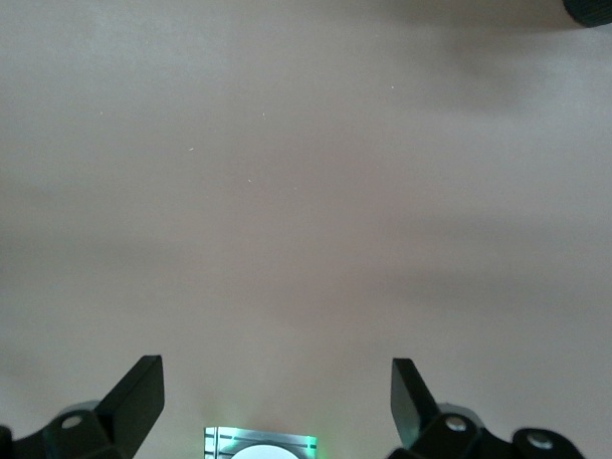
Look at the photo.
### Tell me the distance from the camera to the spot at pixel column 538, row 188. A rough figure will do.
53cm

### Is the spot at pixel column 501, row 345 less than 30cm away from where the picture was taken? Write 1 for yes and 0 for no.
0

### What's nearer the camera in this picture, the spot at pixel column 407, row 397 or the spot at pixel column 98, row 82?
The spot at pixel column 407, row 397

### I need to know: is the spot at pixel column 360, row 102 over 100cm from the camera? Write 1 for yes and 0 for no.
0

